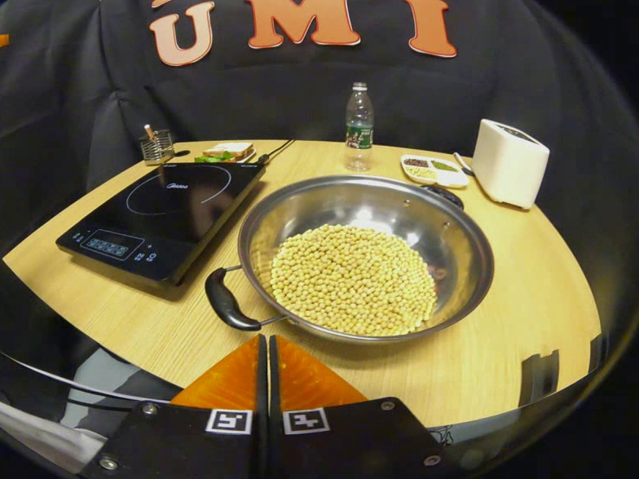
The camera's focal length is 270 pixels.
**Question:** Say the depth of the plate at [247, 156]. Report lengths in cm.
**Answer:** Approximately 62.9 cm.

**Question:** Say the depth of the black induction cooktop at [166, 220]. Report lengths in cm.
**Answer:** Approximately 32.3 cm.

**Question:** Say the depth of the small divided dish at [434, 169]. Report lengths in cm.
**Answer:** Approximately 55.2 cm.

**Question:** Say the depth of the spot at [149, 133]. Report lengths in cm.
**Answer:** Approximately 54.0 cm.

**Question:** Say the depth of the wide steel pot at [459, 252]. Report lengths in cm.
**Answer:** Approximately 27.5 cm.

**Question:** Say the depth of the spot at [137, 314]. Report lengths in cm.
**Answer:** Approximately 23.8 cm.

